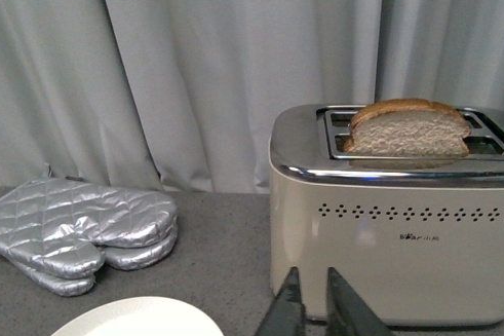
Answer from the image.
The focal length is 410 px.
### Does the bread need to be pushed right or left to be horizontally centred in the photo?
left

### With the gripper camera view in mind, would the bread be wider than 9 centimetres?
no

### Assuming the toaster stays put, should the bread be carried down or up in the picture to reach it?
down

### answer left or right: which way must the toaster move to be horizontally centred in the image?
left

